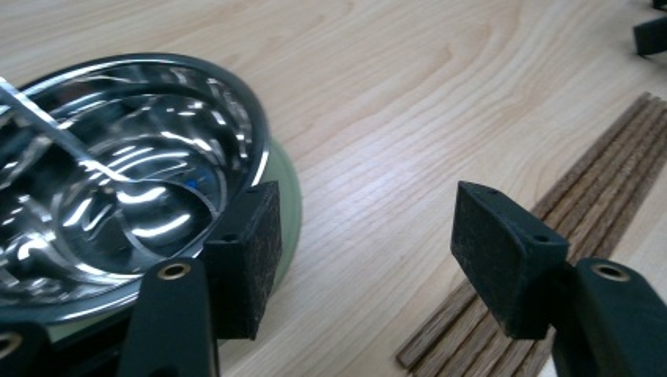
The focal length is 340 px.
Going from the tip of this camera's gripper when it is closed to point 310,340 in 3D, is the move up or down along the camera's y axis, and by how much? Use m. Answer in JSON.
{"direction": "down", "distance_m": 0.059}

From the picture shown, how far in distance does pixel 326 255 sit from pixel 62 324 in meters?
0.105

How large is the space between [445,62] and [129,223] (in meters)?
0.234

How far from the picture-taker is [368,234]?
0.178m

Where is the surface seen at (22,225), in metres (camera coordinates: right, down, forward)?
(-0.137, 0.016, 0.150)

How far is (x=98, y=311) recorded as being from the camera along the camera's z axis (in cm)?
10.6

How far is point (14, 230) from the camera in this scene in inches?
5.76

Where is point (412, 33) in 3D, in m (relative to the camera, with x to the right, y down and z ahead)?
(0.064, -0.126, 0.277)

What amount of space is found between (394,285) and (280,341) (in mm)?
58

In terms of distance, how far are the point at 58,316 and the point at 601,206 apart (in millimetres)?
248

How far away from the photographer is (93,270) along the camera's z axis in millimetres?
150

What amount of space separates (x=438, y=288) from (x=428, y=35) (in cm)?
20.8

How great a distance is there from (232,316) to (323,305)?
0.290 ft

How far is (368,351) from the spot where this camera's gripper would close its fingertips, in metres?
0.072

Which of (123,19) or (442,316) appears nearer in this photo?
(442,316)

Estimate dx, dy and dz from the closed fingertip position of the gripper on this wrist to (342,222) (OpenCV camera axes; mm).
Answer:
(-5, 10, 68)

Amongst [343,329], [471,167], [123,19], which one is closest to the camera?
[343,329]

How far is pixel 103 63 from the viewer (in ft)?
0.564

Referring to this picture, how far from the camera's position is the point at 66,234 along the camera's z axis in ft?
0.520

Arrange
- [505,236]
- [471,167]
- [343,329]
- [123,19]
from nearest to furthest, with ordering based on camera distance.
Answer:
[505,236]
[343,329]
[471,167]
[123,19]

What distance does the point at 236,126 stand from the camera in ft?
0.536

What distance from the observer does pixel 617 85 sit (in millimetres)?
245

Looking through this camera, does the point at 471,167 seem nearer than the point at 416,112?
Yes

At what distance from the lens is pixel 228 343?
0.149m

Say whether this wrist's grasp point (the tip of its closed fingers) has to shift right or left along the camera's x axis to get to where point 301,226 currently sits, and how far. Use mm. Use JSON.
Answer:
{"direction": "left", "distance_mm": 27}

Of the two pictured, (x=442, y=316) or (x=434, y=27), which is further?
(x=434, y=27)

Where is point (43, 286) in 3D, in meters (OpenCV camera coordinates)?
(-0.113, 0.038, 0.131)
